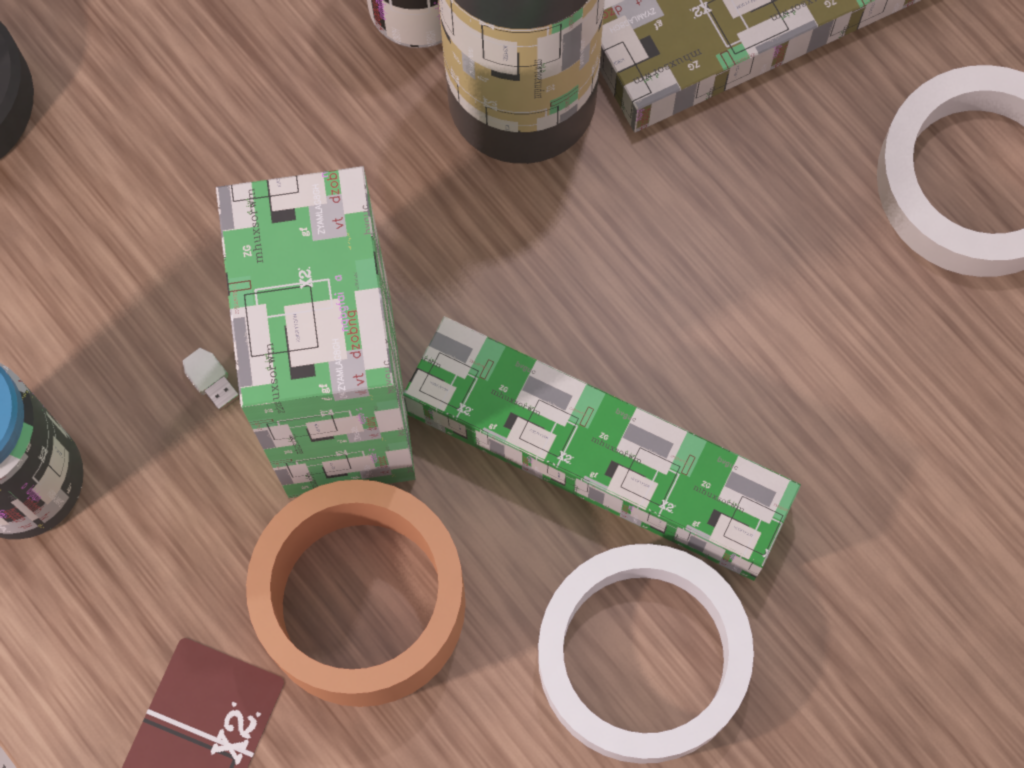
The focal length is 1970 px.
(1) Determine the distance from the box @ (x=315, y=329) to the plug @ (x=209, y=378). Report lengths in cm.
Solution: 17 centimetres.
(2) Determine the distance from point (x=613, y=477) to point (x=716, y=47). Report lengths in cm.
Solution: 23 centimetres.
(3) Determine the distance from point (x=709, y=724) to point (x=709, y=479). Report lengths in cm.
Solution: 11 centimetres.
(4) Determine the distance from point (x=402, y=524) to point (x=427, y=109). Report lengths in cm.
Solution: 22 centimetres.
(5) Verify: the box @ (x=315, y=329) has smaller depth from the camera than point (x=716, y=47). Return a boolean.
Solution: True
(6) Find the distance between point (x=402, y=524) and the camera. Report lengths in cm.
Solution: 92 centimetres.
